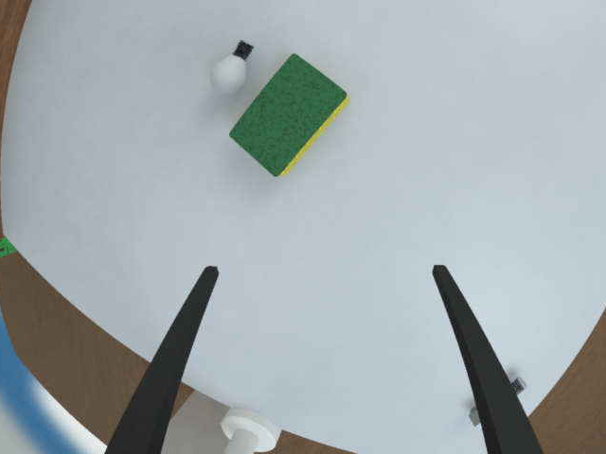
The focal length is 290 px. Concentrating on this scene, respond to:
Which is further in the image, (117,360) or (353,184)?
(117,360)

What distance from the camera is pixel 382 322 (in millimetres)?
287

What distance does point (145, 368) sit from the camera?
1.79m

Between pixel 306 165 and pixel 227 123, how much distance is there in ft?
0.30

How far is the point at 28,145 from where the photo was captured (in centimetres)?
38.7

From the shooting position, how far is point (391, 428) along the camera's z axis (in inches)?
12.62

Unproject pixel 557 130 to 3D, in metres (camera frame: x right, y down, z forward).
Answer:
(0.245, -0.094, 0.198)

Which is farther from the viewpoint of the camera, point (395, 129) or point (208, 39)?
point (208, 39)

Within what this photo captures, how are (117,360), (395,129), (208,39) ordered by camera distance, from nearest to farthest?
(395,129) < (208,39) < (117,360)

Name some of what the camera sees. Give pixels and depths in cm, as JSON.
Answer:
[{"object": "sponge", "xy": [289, 115], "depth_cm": 23.2}, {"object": "bulb", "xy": [231, 70], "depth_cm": 23.4}]

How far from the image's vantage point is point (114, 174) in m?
0.33

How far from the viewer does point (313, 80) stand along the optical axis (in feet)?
0.72

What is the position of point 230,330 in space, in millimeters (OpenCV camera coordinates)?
(-89, 127, 339)

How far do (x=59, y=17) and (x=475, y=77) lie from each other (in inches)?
26.30

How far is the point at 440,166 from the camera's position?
24.0 cm

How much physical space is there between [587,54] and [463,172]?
8.42 inches

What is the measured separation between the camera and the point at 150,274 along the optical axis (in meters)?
0.35

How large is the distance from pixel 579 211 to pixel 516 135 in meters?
0.11
